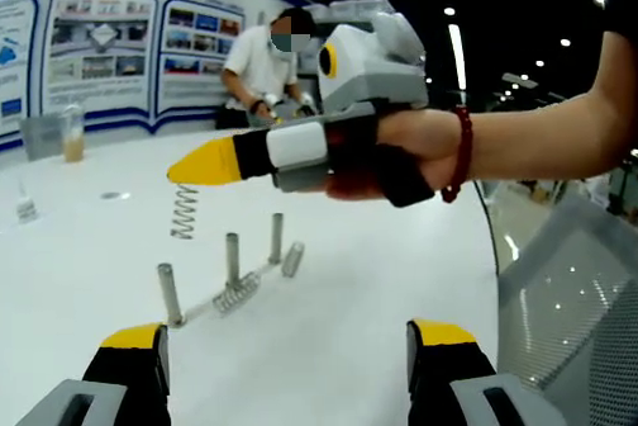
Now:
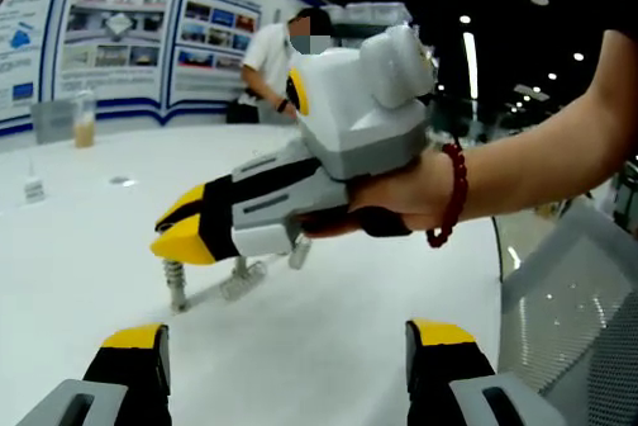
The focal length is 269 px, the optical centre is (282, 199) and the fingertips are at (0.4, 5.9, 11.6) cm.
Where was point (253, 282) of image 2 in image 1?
[247, 294]
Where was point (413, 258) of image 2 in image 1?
[409, 257]
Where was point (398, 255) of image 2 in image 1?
[394, 254]
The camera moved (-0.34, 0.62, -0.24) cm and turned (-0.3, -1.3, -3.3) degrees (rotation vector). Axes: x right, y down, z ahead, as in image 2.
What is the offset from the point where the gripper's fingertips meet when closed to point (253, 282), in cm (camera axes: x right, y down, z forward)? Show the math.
In image 1: (247, 294)
Lens distortion: small
With the camera's turn undone = (247, 294) rotated by (0.3, 1.3, 3.3) degrees = (248, 290)
Parallax in y = 290 − 282 = 8 px, too small to triangulate
Depth ≈ 24.4 cm
Right of the camera ≈ -2.7 cm
Down from the camera ≈ 7.9 cm
Offset = (right, down, depth) − fingertips = (-2.7, 7.9, 24.4) − (0.4, 5.9, 11.6) = (-3.1, 2.0, 12.8) cm
Between the fingers? no
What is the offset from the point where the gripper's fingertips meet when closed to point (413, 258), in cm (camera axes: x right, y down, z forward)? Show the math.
In image 1: (409, 257)
Lens distortion: too large to triangulate
Depth ≈ 31.7 cm
Right of the camera ≈ 17.1 cm
Down from the camera ≈ 7.7 cm
Offset = (right, down, depth) − fingertips = (17.1, 7.7, 31.7) − (0.4, 5.9, 11.6) = (16.7, 1.8, 20.1) cm
Between the fingers? no
